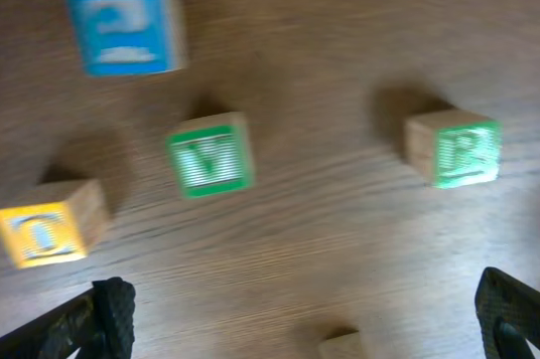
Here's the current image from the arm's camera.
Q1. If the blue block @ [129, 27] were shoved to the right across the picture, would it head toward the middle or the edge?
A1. The middle

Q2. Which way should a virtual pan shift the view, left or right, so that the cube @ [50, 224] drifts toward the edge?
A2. Right

